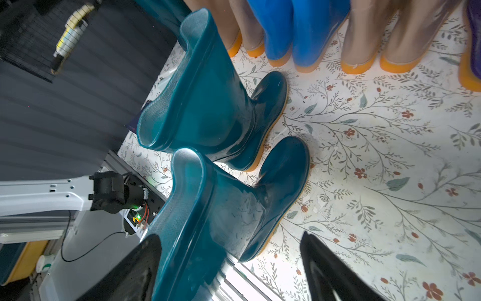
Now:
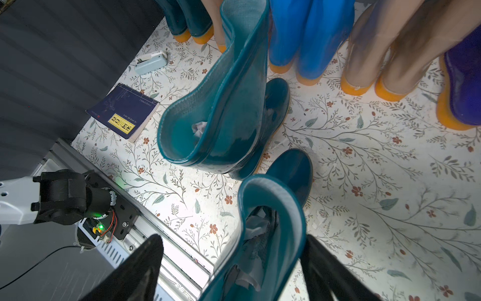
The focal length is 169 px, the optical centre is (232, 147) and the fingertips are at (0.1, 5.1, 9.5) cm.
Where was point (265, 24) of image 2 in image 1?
[211, 32]
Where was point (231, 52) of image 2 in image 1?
[186, 61]
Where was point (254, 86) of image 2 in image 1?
[214, 85]
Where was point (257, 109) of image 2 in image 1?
[229, 104]
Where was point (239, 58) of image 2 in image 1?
[188, 63]
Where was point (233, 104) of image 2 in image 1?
[192, 101]
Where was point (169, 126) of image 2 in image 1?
[147, 124]
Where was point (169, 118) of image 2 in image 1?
[146, 118]
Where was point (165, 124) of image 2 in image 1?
[143, 123]
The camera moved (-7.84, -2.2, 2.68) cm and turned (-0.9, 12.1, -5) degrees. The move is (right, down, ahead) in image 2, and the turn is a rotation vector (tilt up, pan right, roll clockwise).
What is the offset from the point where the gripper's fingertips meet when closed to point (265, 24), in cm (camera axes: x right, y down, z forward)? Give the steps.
Same point in image 1: (211, 32)
Lens distortion: small
Corrected for the turn = (211, 32) rotated by (0.9, -12.1, 5) degrees = (184, 20)
Disparity in x = 184 - 265 = -81 px
Pixels from centre = 184 - 232 = -48 px
Depth = (focal length · move right - pixels from centre · move ahead) / disparity = (169 · (-7.84) - (-48) · 2.68) / (-81) = (-1324.96 - (-128.64)) / (-81) = -1196.32 / (-81) = 14.8 cm
Right of the camera ≈ 2.9 cm
Down from the camera ≈ -10.1 cm
From the fingertips = (right, down, depth) - fingertips = (2.9, -10.1, 14.8) - (0.1, 5.1, 9.5) = (2.8, -15.2, 5.3) cm
Would closing now pinch that exact spot? no
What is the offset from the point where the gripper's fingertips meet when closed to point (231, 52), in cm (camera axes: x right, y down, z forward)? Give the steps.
Same point in image 1: (186, 61)
Lens distortion: small
Corrected for the turn = (186, 61) rotated by (0.9, -12.1, 5) degrees = (153, 45)
Disparity in x = 153 - 231 = -78 px
Pixels from centre = 153 - 232 = -79 px
Depth = (focal length · move right - pixels from centre · move ahead) / disparity = (169 · (-7.84) - (-79) · 2.68) / (-78) = (-1324.96 - (-211.72)) / (-78) = -1113.24 / (-78) = 14.3 cm
Right of the camera ≈ -0.1 cm
Down from the camera ≈ -7.6 cm
From the fingertips = (right, down, depth) - fingertips = (-0.1, -7.6, 14.3) - (0.1, 5.1, 9.5) = (-0.2, -12.7, 4.8) cm
Would closing now pinch that exact spot? no
